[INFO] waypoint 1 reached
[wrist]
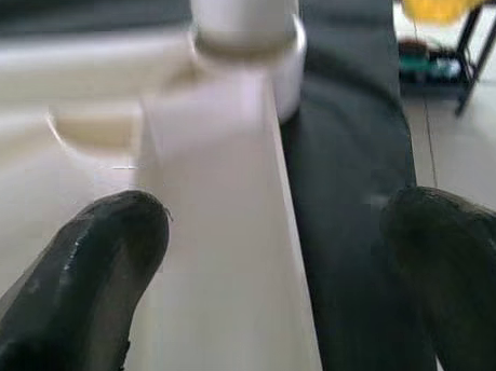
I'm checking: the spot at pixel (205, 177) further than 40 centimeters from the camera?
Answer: No.
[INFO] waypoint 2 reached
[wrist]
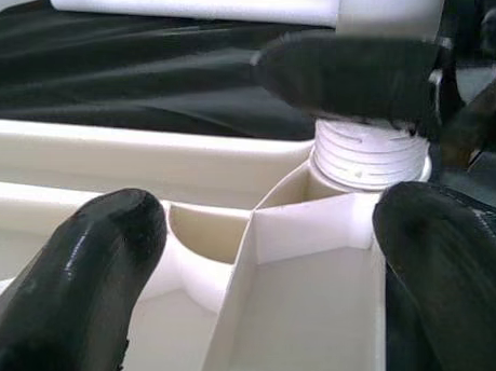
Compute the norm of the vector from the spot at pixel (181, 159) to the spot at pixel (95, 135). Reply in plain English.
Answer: approx 4.6 centimeters
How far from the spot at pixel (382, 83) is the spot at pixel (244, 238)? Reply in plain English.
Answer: Around 7.4 centimeters, point to point.
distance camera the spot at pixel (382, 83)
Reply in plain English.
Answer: Somewhere near 13.5 centimeters.
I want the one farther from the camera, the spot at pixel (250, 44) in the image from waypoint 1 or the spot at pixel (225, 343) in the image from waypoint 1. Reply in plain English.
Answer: My answer is the spot at pixel (250, 44) in the image from waypoint 1.
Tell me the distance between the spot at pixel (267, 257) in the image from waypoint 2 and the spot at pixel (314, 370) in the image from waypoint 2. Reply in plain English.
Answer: It comes to 5.0 centimeters.
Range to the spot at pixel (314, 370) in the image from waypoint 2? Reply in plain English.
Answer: Depth: 14.9 centimeters.
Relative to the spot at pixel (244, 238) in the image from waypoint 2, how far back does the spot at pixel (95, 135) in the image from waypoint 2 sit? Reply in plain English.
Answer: Close to 5.1 centimeters.
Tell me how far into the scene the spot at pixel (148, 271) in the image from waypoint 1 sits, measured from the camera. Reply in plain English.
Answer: It's roughly 9.3 centimeters from the lens.
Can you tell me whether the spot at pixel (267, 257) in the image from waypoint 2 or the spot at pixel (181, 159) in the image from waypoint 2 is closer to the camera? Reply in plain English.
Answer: It's the spot at pixel (267, 257) in the image from waypoint 2.
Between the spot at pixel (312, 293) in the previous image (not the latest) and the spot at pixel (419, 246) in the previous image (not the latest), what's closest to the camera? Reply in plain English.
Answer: I'd say the spot at pixel (419, 246) in the previous image (not the latest).
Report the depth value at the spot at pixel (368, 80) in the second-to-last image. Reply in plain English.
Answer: Depth: 29.2 centimeters.
